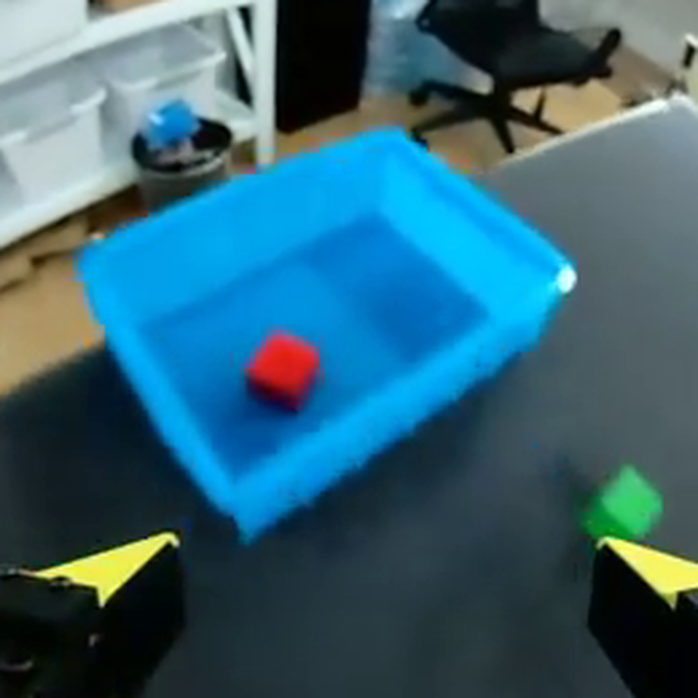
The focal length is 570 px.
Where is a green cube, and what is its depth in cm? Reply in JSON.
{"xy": [626, 506], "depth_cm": 27.0}
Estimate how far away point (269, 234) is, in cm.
35.8
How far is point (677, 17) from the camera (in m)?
2.389
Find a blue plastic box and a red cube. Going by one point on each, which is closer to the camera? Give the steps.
Blue plastic box: at (358, 245), depth ≈ 39.5 cm
Red cube: at (283, 371), depth ≈ 29.1 cm
Comparison: 29.1 < 39.5
Closer to the camera: red cube
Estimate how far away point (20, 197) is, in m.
1.144
